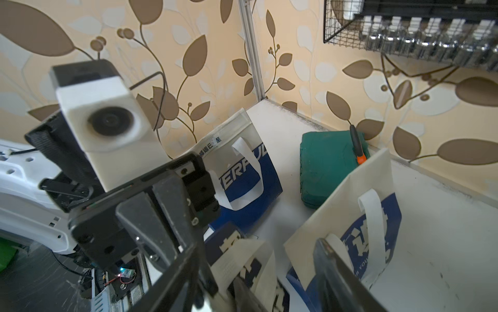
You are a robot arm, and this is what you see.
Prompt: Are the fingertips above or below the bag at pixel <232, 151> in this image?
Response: below

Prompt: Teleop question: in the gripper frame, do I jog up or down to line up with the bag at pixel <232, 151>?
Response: down

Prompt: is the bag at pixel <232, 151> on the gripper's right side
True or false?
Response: false

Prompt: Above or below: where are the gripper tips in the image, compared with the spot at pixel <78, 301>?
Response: above

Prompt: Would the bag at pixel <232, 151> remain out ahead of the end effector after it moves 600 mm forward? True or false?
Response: false

